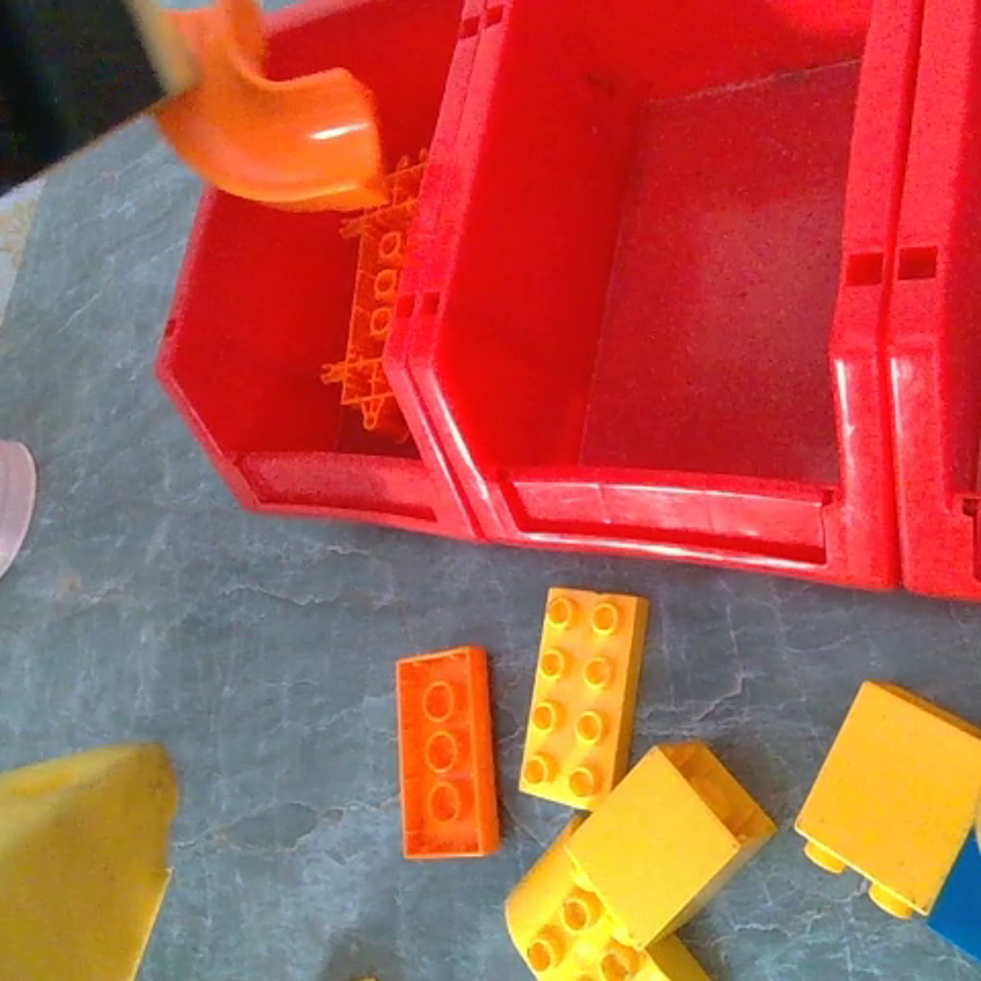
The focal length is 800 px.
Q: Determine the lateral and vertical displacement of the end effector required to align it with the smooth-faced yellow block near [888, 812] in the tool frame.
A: 6.8 centimetres to the right and 6.8 centimetres down
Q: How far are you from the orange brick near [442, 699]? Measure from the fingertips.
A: 18.4 centimetres
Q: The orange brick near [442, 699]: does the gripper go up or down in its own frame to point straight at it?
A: Down
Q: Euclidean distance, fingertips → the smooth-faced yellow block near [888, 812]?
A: 11.1 centimetres
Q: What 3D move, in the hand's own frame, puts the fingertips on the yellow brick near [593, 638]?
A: 0.5 centimetres to the right, 7.7 centimetres down and 13.0 centimetres forward
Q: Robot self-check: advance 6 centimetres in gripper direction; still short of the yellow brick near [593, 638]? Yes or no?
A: Yes
